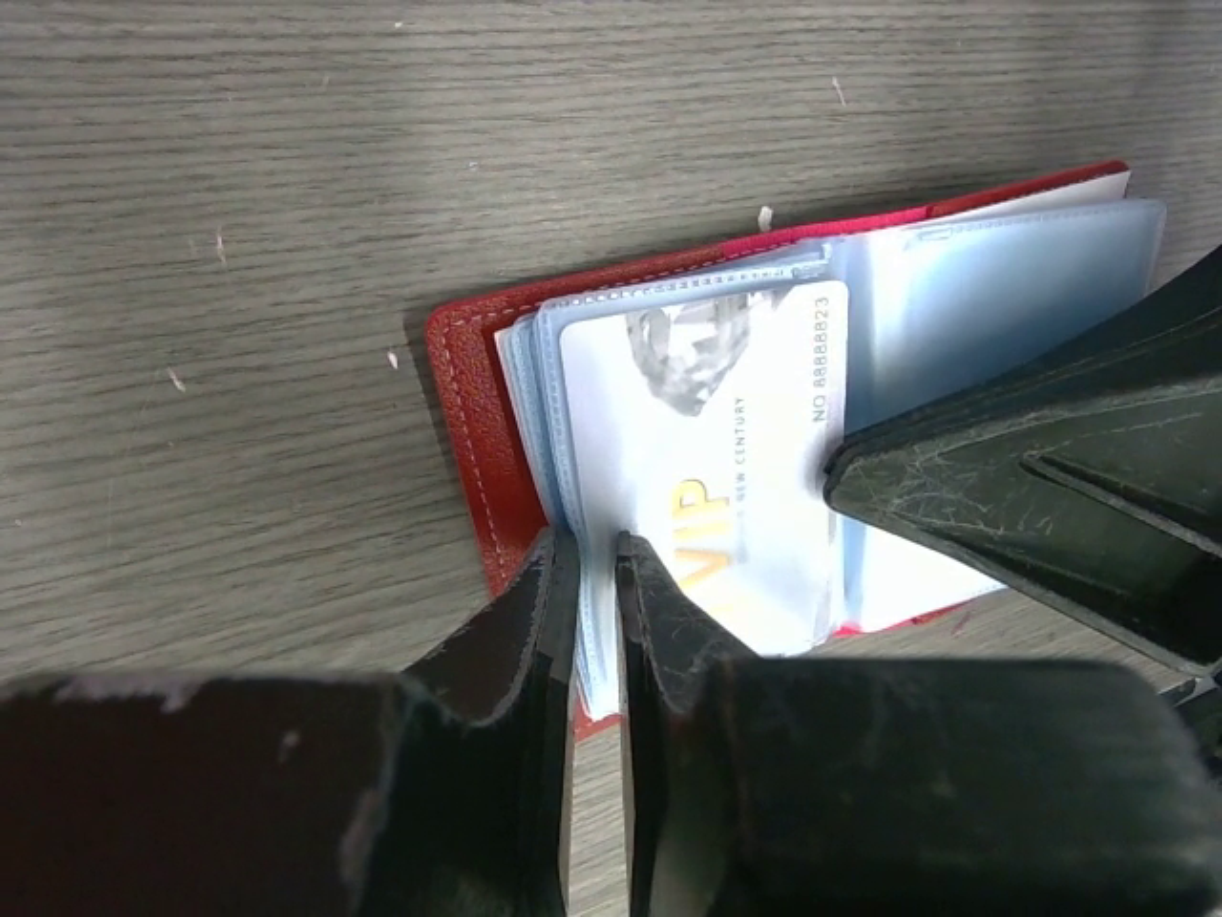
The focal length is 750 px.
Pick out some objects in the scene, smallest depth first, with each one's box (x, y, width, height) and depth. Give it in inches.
1. red leather card holder: [426, 160, 702, 434]; 5.8 in
2. white VIP card: [559, 281, 289, 374]; 5.8 in

